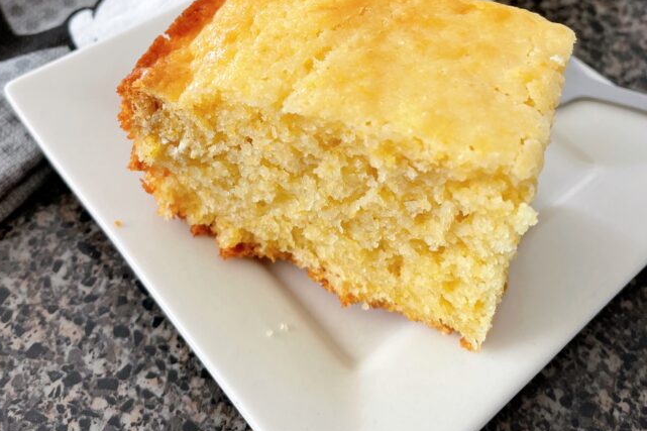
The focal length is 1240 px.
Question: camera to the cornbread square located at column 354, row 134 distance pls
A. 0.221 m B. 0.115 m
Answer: A

